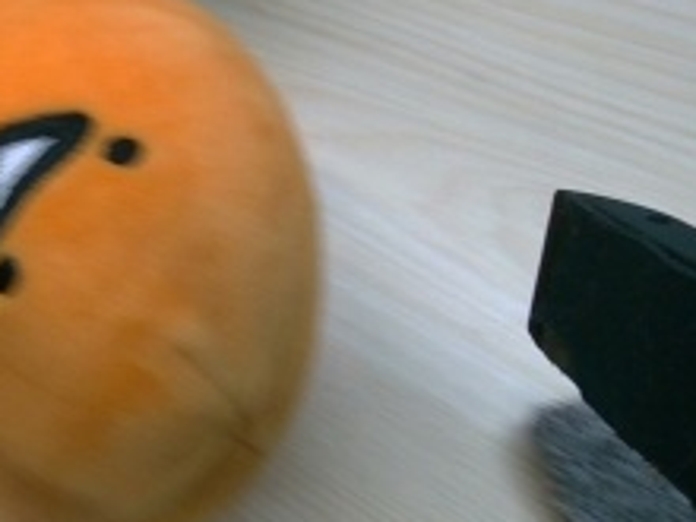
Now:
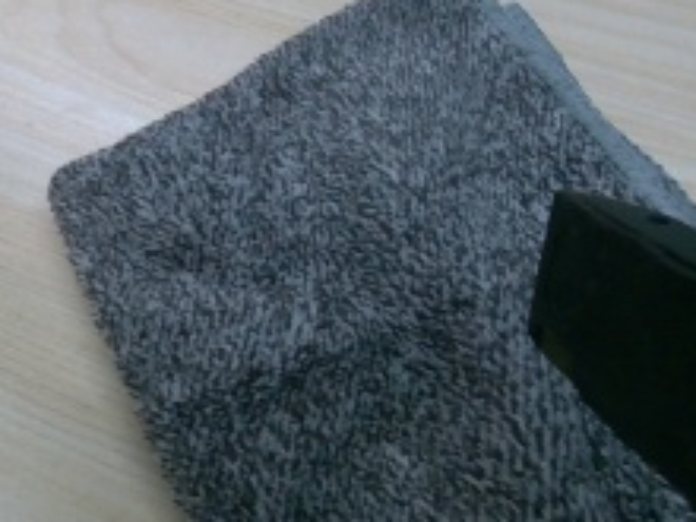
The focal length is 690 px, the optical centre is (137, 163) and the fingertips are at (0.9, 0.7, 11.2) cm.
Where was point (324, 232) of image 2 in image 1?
out of view
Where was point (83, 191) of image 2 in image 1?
[591, 446]
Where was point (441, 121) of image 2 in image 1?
out of view
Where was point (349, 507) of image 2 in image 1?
out of view
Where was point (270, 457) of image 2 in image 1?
out of view
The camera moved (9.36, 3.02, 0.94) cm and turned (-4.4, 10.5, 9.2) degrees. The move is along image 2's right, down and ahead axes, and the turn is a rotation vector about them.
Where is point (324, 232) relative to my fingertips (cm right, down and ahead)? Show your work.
Match in image 1: out of view, so can't triangulate
Depth ≈ 15.5 cm
Right of the camera = (x - centre x) * depth / focal length = (324 - 137) * 15.5 / 690 = 4.2 cm
Down from the camera = (y - centre y) * depth / focal length = (232 - 163) * 15.5 / 690 = 1.6 cm
Offset = (right, down, depth) - fingertips = (4.2, 1.6, 15.5) - (0.9, 0.7, 11.2) = (3.3, 0.9, 4.3) cm
Between the fingers? no
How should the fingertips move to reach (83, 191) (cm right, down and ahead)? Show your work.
Match in image 1: (591, 446)
Lens distortion: small
Corrected for the turn = (591, 446) rotated by (4.4, -10.5, -9.2) degrees = (450, 305)
Shift in x = 450 - 83 = 367 px
Pixels from centre = 450 - 137 = 313 px
Depth = (focal length * move right - pixels from centre * move ahead) / shift = (690 * 9.36 - 313 * 0.94) / 367 = (6458.4 - 294.22) / 367 = 6164.18 / 367 = 16.8 cm
Right of the camera = (x - centre x) * depth / focal length = (83 - 137) * 16.8 / 690 = -1.3 cm
Down from the camera = (y - centre y) * depth / focal length = (191 - 163) * 16.8 / 690 = 0.7 cm
Offset = (right, down, depth) - fingertips = (-1.3, 0.7, 16.8) - (0.9, 0.7, 11.2) = (-2.2, 0.0, 5.6) cm
Between the fingers? no
